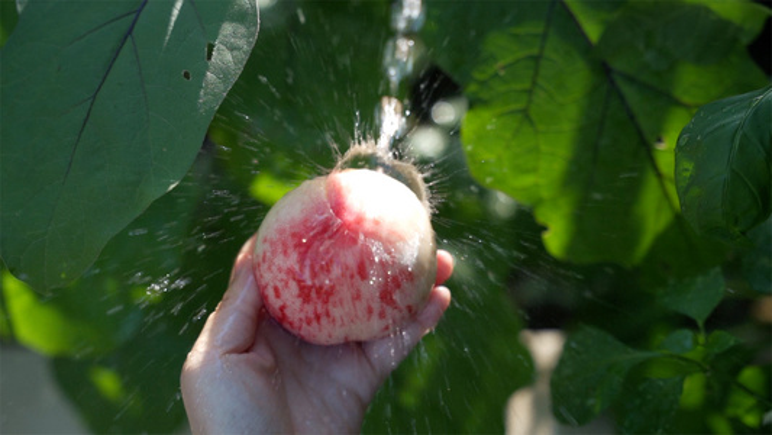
**Looking at the peach at pixel (346, 257), how wide is it (meters)? Reply in plain English.**
About 0.076 meters, judging by the image.

**Tell me the distance from the viewpoint to the peach at pixel (346, 257). I need it in meters. Reply in plain English.**
About 0.421 meters.

